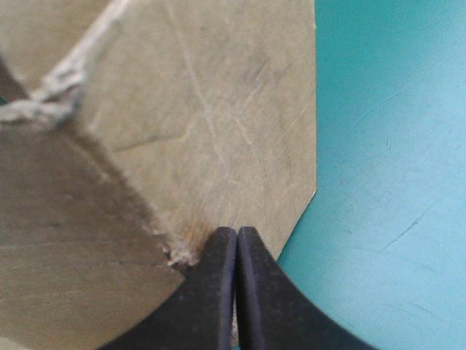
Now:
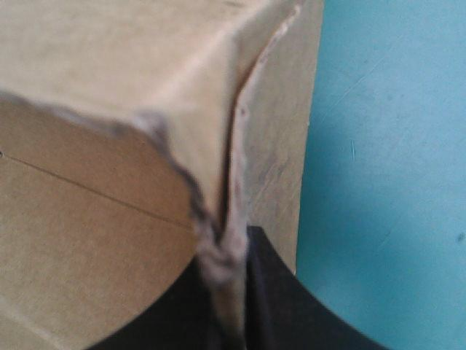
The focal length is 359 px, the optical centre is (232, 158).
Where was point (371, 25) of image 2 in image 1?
[417, 55]
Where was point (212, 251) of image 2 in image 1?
on the gripper
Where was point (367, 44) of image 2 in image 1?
[411, 68]
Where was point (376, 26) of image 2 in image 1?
[421, 56]
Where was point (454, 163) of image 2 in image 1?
out of view
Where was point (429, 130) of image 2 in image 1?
[464, 142]
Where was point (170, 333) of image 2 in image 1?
on the gripper
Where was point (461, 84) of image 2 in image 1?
out of view
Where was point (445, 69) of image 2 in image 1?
out of view
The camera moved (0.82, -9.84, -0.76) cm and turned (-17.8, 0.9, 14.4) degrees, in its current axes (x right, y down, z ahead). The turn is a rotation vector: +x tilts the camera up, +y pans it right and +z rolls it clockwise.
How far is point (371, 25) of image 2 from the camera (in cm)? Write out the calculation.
Match in image 1: (417, 55)
Lens distortion: small
Corrected for the turn = (417, 55) rotated by (17.8, -0.9, -14.4) degrees = (390, -133)
Shift in y = -133 - 25 = -158 px
Pixels from centre = -133 - 158 = -291 px
Depth = (focal length × move down - pixels from centre × move ahead) / shift = (359 × (-9.84) - (-291) × (-0.76)) / (-158) = (-3532.56 - 221.16) / (-158) = -3753.72 / (-158) = 23.8 cm
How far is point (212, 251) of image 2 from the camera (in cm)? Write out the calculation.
Match in image 1: it moves with the camera, so can't triangulate
Depth ≈ 9.9 cm
